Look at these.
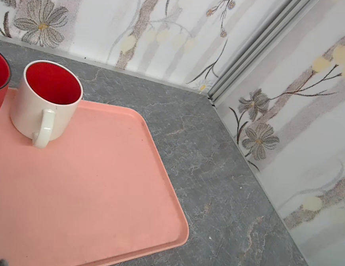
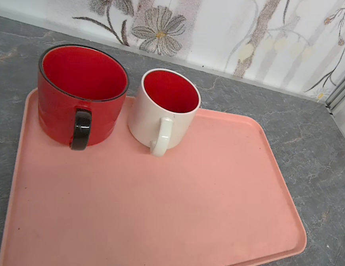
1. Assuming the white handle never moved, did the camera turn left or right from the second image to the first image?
right
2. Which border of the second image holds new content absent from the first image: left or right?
left
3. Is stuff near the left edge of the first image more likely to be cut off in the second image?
no
